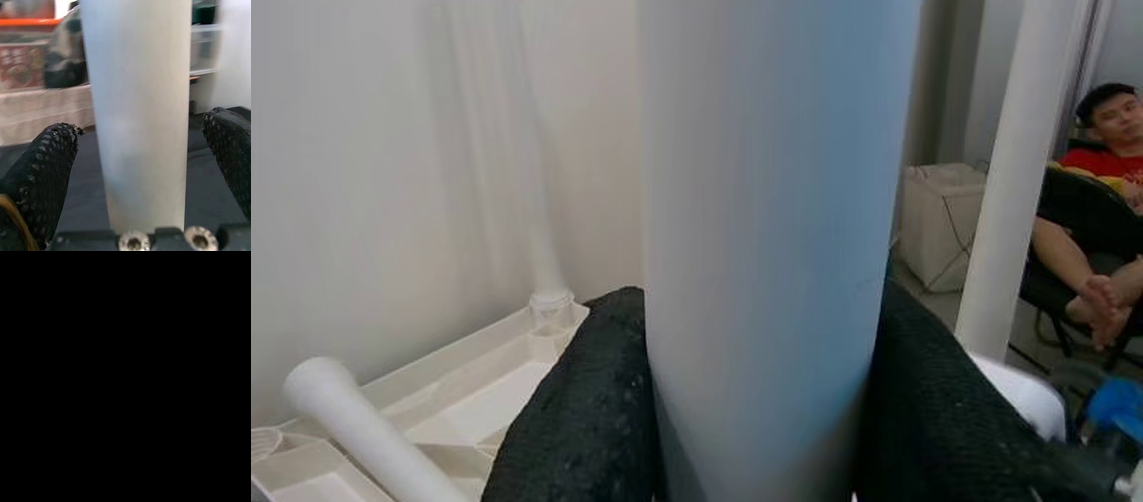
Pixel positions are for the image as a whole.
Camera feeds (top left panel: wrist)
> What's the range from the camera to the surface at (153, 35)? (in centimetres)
It's roughly 6.4 centimetres from the lens.
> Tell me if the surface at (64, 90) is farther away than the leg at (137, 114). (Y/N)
Y
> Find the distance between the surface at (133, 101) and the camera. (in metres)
The depth is 0.069 metres.
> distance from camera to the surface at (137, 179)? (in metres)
About 0.080 metres.
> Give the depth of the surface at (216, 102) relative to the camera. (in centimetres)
Close to 74.0 centimetres.
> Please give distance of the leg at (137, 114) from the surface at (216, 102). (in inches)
Around 29.3 inches, point to point.
